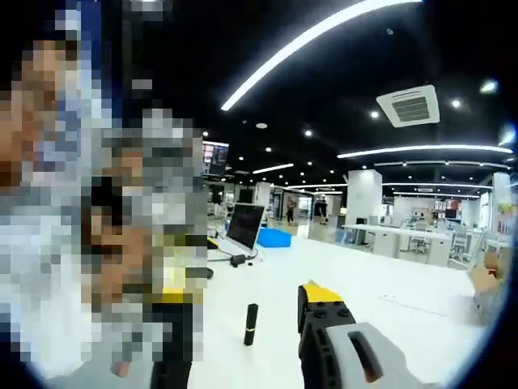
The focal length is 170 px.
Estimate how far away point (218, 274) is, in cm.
58.1
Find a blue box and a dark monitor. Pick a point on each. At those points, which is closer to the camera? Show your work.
Blue box: at (270, 237), depth ≈ 111.9 cm
Dark monitor: at (247, 215), depth ≈ 94.3 cm
Comparison: 94.3 < 111.9
Answer: dark monitor
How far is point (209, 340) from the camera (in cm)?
23.6
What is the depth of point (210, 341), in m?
0.23
